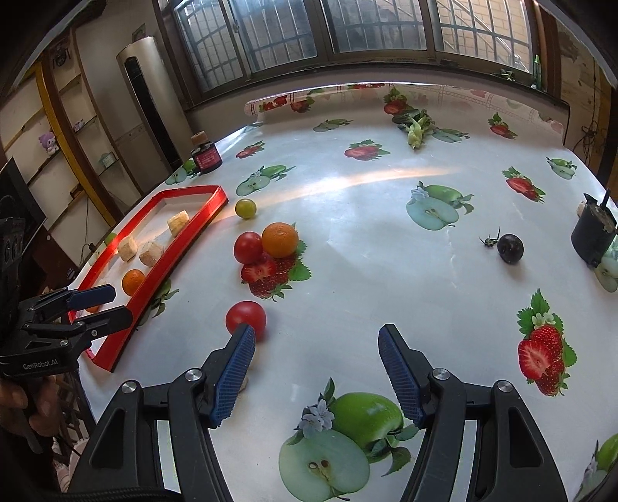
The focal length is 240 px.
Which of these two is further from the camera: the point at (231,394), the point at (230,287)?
point at (230,287)
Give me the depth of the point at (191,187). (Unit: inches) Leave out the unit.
13.7
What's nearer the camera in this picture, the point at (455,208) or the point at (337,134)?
point at (455,208)
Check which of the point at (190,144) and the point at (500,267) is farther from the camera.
point at (190,144)
